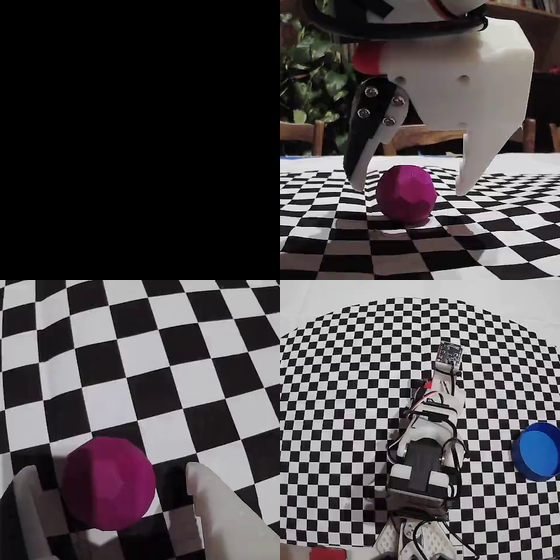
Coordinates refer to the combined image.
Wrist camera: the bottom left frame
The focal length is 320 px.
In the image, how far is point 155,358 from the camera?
0.471 ft

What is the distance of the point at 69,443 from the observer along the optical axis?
134 mm

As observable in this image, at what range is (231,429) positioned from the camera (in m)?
0.133

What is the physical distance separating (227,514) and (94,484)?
0.042m

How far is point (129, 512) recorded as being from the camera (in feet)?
0.331

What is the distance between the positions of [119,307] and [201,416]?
0.067 m

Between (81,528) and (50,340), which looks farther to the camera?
(50,340)

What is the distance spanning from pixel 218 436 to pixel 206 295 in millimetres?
76

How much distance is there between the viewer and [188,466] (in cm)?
11.5

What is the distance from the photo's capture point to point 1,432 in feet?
0.448

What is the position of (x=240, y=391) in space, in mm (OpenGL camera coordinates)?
(45, 13, -138)

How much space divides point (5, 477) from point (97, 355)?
71 mm

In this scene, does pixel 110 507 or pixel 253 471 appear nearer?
pixel 110 507

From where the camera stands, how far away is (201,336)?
0.481 feet

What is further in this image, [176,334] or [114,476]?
[176,334]

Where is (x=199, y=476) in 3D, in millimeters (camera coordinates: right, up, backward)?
(20, -19, -106)

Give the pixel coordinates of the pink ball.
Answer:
[108,481]

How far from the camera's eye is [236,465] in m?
0.128
